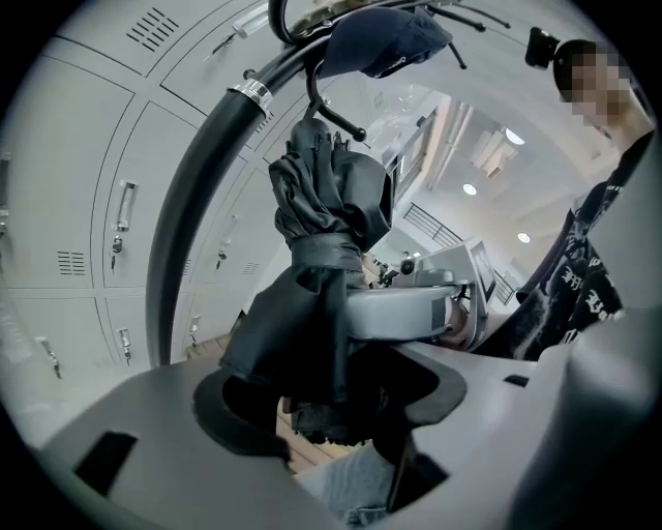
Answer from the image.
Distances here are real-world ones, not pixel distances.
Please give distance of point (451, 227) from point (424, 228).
1.01 meters.
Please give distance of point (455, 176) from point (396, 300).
6.12 meters.
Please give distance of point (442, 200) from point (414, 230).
1.56 meters.
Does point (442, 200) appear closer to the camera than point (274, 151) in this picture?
No.
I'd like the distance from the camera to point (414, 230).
5.34 meters.
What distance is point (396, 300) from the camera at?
0.09 meters.
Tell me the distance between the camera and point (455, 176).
3.82 meters.
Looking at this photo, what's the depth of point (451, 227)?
4.77 meters.
